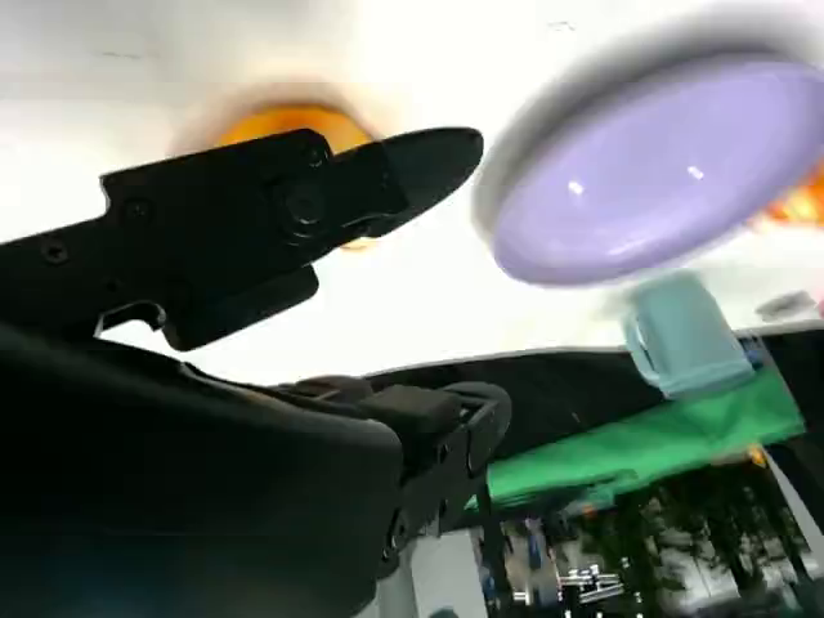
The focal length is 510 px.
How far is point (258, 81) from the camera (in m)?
0.200
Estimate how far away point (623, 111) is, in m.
0.220
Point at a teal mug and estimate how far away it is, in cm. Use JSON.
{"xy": [683, 337], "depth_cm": 44.9}
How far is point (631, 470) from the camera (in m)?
1.019
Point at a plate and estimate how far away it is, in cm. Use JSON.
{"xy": [644, 180], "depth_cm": 31.5}
